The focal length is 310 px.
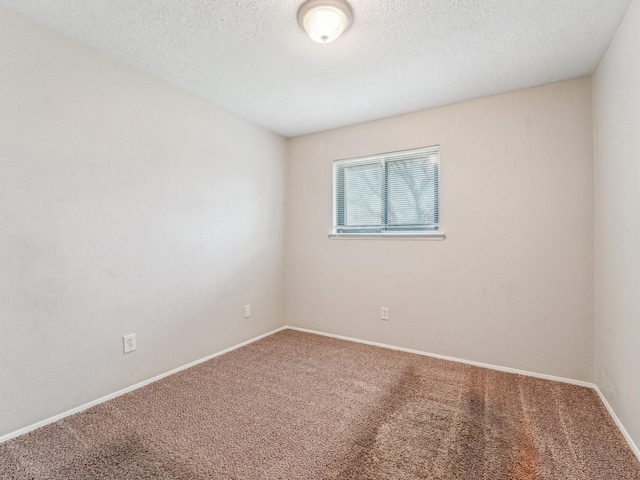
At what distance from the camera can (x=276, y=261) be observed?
3.62m

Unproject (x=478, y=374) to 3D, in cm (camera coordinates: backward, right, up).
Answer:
(-248, 126, -107)

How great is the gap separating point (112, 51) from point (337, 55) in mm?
1476

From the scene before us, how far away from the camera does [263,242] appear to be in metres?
3.43

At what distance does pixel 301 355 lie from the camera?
288 cm

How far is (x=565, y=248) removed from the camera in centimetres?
234

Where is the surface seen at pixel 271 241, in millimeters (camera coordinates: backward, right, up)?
(-3543, -552, -17)

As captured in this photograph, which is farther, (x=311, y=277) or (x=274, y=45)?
(x=311, y=277)

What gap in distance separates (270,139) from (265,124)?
0.21 metres

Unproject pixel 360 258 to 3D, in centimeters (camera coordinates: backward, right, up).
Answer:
(-326, 42, -19)

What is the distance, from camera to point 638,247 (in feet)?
5.13

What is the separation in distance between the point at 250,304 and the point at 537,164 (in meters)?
2.86

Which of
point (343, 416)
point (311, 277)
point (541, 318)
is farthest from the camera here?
point (311, 277)

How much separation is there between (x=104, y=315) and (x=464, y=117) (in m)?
3.19

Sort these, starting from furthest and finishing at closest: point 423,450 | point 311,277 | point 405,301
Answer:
point 311,277 > point 405,301 > point 423,450

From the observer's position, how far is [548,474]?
1418mm

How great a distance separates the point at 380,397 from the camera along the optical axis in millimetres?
2113

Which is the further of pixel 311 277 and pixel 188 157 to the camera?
pixel 311 277

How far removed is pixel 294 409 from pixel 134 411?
38.9 inches

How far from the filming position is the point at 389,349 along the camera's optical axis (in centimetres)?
304

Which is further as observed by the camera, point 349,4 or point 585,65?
point 585,65

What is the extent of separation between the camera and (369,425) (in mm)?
1792

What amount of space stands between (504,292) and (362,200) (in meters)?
1.57
